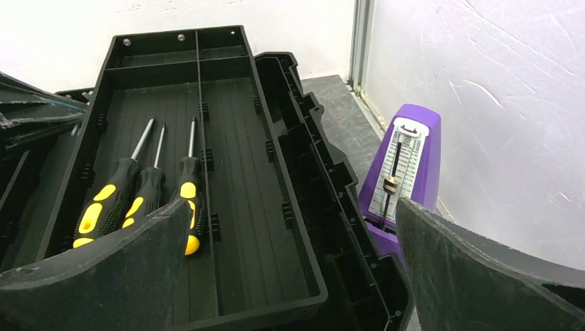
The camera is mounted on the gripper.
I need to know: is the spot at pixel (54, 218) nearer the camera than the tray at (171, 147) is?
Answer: Yes.
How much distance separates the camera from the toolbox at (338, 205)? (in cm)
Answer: Approx. 30 cm.
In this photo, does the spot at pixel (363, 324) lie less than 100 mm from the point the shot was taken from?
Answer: No.
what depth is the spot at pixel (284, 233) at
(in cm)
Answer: Approx. 24 cm.
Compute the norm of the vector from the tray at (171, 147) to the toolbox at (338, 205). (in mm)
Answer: Approx. 152 mm.
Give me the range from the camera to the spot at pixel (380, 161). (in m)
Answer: Approx. 0.36 m.
